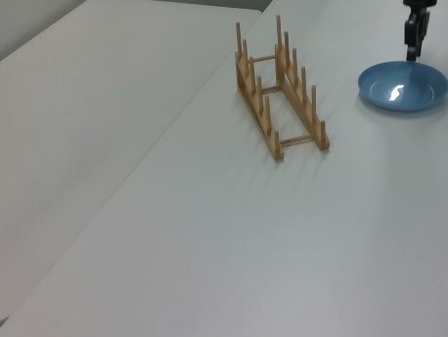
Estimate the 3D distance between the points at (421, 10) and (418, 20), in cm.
2.4
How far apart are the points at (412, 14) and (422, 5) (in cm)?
2.8
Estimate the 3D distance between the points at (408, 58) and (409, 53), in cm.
1.2
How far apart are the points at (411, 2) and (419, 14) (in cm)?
3.2
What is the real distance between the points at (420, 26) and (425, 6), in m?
0.05
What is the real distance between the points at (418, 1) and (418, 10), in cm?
1.9
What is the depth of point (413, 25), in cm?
132.4
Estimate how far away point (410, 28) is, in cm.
133.2
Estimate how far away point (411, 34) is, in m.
1.34
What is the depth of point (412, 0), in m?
1.33
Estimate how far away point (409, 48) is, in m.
1.38
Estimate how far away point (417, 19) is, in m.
1.34
